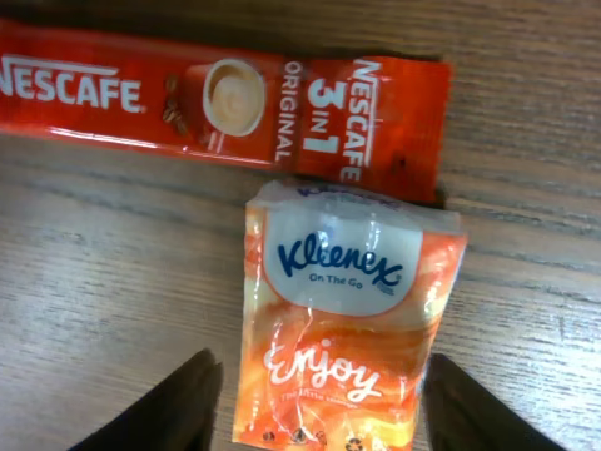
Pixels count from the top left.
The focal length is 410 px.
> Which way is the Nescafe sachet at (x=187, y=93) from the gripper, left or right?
left
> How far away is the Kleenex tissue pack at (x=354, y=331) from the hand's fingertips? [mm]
13 millimetres
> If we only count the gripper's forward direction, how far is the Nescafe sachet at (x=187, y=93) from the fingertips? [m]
0.039 metres
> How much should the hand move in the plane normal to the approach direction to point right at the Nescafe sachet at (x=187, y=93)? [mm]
35 millimetres left, 58 millimetres up
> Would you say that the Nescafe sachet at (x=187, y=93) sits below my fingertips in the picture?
no
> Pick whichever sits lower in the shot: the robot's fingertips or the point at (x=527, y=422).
the point at (x=527, y=422)
